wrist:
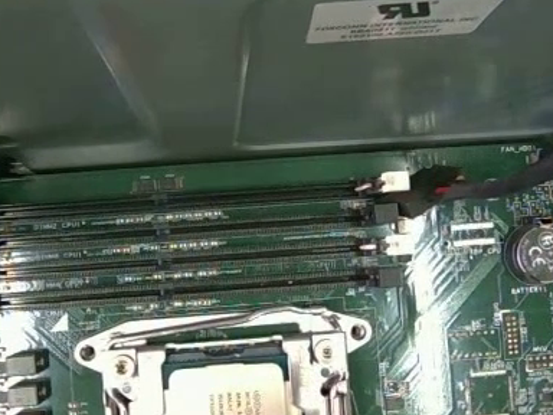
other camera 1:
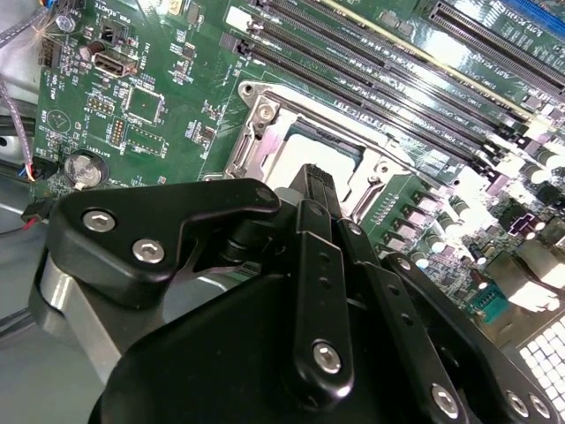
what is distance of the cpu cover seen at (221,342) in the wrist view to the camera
About 187 mm.
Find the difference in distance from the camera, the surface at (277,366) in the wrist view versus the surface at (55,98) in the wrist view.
by 57 mm
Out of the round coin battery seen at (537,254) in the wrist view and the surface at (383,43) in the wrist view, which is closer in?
It looks like the surface at (383,43) in the wrist view is nearer.
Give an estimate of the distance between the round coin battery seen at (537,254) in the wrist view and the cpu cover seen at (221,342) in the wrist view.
Close to 114 mm.
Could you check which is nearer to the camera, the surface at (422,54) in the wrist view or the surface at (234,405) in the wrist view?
The closer one is the surface at (422,54) in the wrist view.
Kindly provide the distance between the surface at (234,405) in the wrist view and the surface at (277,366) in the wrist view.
The distance is about 19 mm.
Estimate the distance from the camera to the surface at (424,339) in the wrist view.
I'd estimate 202 mm.
